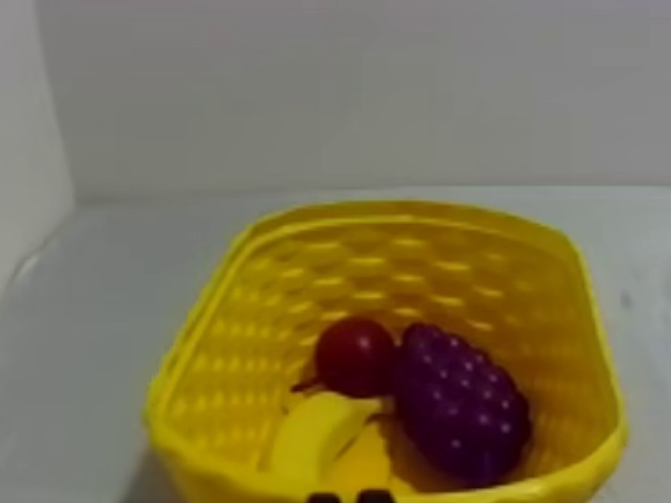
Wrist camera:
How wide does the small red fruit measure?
Around 4.3cm

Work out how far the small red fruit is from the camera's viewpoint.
Around 39.4cm

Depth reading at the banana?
Around 36.5cm

